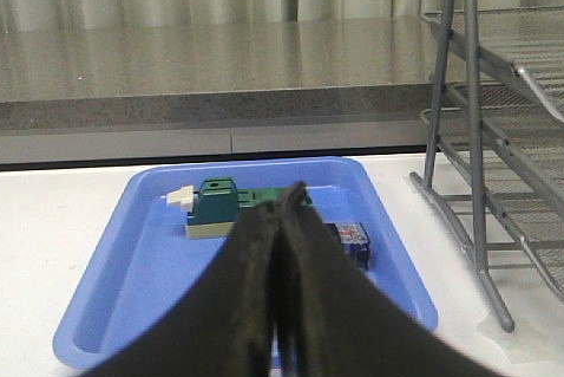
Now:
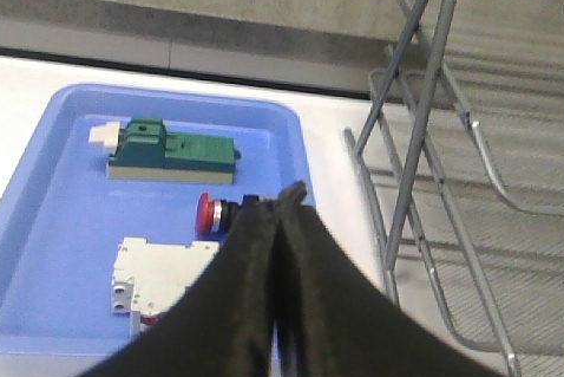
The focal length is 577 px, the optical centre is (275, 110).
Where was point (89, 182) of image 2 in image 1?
[171, 244]
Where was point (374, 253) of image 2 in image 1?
[466, 266]
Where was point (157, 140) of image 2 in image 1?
[229, 191]
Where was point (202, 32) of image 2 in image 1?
[257, 109]
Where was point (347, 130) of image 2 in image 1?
[413, 173]
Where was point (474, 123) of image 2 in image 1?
[521, 70]
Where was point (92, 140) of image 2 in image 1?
[170, 202]
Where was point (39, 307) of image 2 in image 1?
hidden
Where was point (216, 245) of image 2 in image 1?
hidden
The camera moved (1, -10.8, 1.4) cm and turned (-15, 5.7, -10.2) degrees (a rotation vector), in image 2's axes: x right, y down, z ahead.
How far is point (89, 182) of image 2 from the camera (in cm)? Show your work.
In image 1: (171, 244)
Lens distortion: small
Corrected for the turn = (171, 244) rotated by (15, -5.7, 10.2) degrees = (104, 67)
Shift in y = 67 - 182 = -115 px
Pixels from centre = 67 - 110 = -43 px
Depth = (focal length * move down - pixels from centre * move ahead) / shift = (577 * (-10.8) - (-43) * 1.4) / (-115) = (-6231.6 - (-60.2)) / (-115) = -6171.4 / (-115) = 53.7 cm
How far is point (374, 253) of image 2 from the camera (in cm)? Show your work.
In image 1: (466, 266)
Lens distortion: small
Corrected for the turn = (466, 266) rotated by (15, -5.7, 10.2) degrees = (382, 134)
Shift in y = 134 - 253 = -119 px
Pixels from centre = 134 - 110 = 24 px
Depth = (focal length * move down - pixels from centre * move ahead) / shift = (577 * (-10.8) - 24 * 1.4) / (-119) = (-6231.6 - 33.6) / (-119) = -6265.2 / (-119) = 52.6 cm
